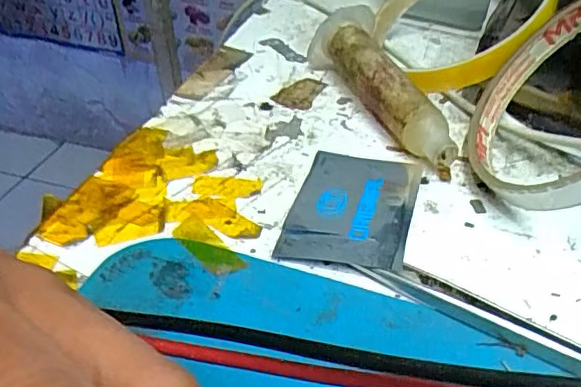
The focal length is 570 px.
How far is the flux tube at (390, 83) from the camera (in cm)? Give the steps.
Opposite edges: (319, 26), (457, 154)
True size ≈ 7.5 cm
Size in the image = √((457 − 319)² + (154 − 26)²) = 188 px
Distance = focal length × true size / size in the image = 570 × 7.5 / 188 = 22.7 cm
